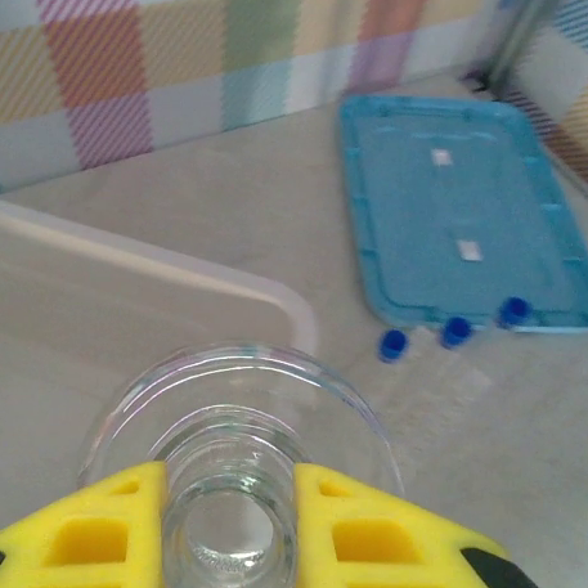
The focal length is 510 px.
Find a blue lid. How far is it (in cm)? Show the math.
Position in the image: (463, 224)
Edges: (350, 213), (570, 213)
Size in the image = 570 - 350 = 220 px
True size: about 24.7 cm
Distance from the camera = focal length * true size / size in the image = 510 * 24.7 / 220 = 57.3 cm
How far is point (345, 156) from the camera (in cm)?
58.8
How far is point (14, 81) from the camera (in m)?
0.465
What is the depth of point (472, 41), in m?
0.679
